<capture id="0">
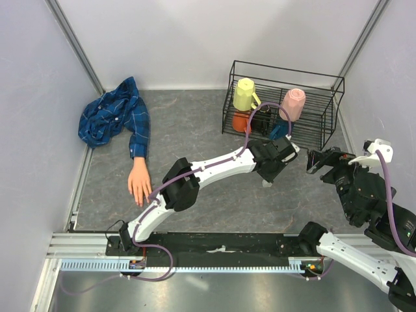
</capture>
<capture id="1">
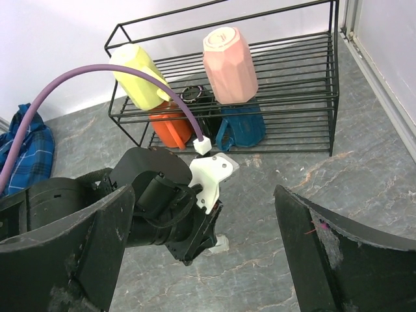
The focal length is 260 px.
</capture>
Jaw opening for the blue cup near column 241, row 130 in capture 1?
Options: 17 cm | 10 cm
10 cm
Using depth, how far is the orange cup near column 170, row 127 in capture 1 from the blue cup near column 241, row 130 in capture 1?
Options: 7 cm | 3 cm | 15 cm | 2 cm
15 cm
